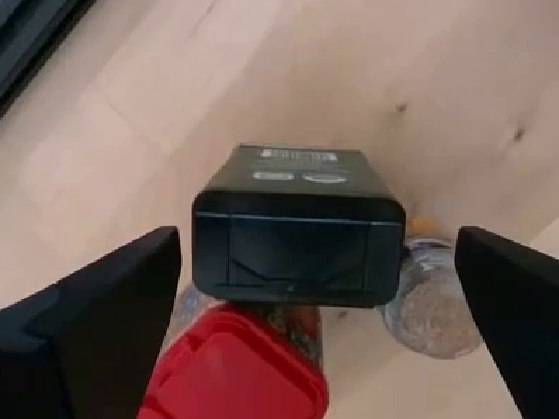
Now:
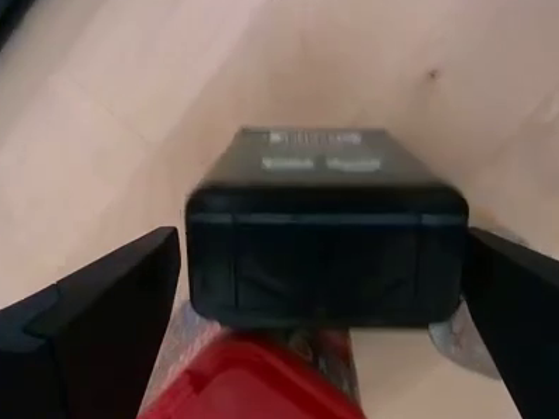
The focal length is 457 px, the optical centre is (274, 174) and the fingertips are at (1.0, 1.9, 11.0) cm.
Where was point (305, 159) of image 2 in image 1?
[287, 173]
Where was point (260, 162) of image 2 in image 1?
[251, 173]
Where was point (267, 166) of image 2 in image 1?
[256, 177]
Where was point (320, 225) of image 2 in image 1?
[294, 224]
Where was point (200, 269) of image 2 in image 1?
[201, 253]
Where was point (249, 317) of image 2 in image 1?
[236, 292]
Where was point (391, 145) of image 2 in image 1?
[359, 164]
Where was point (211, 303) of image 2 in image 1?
[208, 280]
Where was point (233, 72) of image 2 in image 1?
[235, 96]
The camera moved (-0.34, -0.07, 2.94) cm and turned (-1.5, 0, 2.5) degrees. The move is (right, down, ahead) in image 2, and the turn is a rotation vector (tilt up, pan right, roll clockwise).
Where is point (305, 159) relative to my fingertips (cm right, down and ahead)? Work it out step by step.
Same point in image 1: (287, 173)
Lens distortion: small
With the camera's turn undone = (287, 173) rotated by (1.5, 0, -2.5) degrees = (287, 160)
Shift in x = 287 - 305 = -18 px
Pixels from centre = 287 - 274 = 13 px
Depth = (focal length × move right - pixels from centre × move ahead) / shift = (457 × (-0.34) - 13 × 2.94) / (-18) = (-155.38 - 38.22) / (-18) = -193.6 / (-18) = 10.8 cm
Right of the camera = (x - centre x) × depth / focal length = (305 - 274) × 10.8 / 457 = 0.7 cm
Down from the camera = (y - centre y) × depth / focal length = (159 - 174) × 10.8 / 457 = -0.4 cm
Offset = (right, down, depth) - fingertips = (0.7, -0.4, 10.8) - (1.0, 1.9, 11.0) = (-0.3, -2.3, -0.2) cm
Between the fingers? no
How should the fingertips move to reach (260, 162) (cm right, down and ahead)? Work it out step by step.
Same point in image 1: (251, 173)
Lens distortion: small
With the camera's turn undone = (251, 173) rotated by (1.5, 0, -2.5) degrees = (251, 162)
Shift in x = 251 - 260 = -9 px, too small to triangulate
Estimated depth ≈ 10.9 cm
Right of the camera = (x - centre x) × depth / focal length = (260 - 274) × 10.9 / 457 = -0.3 cm
Down from the camera = (y - centre y) × depth / focal length = (162 - 174) × 10.9 / 457 = -0.3 cm
Offset = (right, down, depth) - fingertips = (-0.3, -0.3, 10.9) - (1.0, 1.9, 11.0) = (-1.3, -2.2, -0.1) cm
Between the fingers? no
